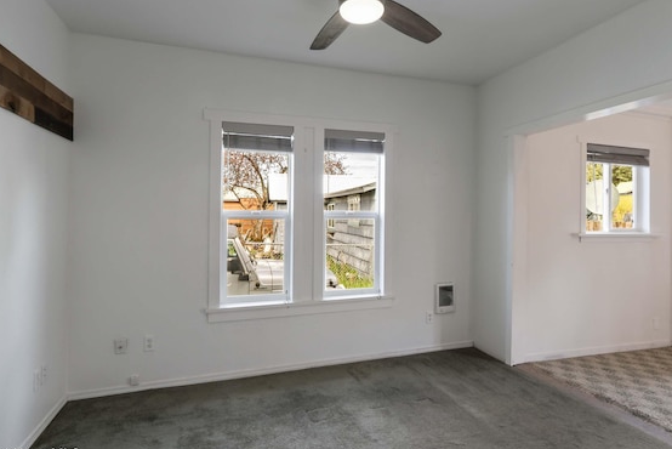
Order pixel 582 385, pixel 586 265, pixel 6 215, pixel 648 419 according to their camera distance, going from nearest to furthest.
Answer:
pixel 6 215
pixel 648 419
pixel 582 385
pixel 586 265

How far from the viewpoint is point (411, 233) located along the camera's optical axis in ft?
12.8

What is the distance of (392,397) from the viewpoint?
2.99m

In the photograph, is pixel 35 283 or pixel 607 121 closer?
pixel 35 283

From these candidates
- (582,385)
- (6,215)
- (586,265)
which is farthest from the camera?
(586,265)

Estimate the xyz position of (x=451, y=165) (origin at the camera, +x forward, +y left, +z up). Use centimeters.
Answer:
(403, -123, 63)

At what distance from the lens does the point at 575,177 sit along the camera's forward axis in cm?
392

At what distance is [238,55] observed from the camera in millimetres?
3313

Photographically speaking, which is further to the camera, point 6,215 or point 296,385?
point 296,385

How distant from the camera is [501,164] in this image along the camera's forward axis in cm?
374

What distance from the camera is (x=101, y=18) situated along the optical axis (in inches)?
107

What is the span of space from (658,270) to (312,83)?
428 centimetres

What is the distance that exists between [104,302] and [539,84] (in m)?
4.01

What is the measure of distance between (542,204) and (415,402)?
2325mm

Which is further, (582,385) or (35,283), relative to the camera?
(582,385)

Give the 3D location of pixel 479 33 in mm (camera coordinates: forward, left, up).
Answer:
(2897, -1103, 1468)

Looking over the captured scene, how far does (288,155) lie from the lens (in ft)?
11.6

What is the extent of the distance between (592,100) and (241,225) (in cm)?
297

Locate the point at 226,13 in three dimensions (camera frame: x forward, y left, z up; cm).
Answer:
(265, 76, 146)

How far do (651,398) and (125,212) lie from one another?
437 cm

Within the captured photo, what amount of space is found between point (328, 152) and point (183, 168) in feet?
4.21

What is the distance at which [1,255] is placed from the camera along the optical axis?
2.07m

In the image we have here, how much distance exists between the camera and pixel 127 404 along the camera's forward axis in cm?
288
